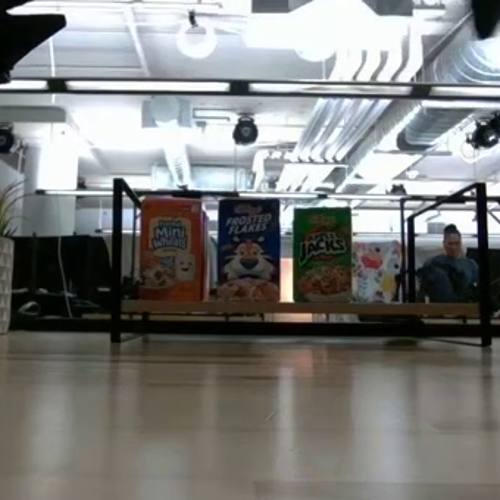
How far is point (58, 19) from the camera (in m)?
0.488
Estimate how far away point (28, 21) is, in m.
0.488
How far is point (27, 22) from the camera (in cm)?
48.8
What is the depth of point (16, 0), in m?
0.426
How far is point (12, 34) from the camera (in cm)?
48.8
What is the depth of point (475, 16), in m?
0.308
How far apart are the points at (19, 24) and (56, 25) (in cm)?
3.8
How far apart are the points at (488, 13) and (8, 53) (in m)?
0.429
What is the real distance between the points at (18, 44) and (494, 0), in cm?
42.3
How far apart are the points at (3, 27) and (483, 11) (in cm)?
43.5
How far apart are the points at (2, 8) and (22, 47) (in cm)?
6.5
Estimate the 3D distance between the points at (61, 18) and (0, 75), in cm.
9.3
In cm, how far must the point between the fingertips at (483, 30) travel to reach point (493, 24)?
0.7
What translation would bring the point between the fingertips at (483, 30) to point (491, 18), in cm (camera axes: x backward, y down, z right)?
0.8, -0.3, 0.1
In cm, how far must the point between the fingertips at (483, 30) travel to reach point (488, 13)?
1.0
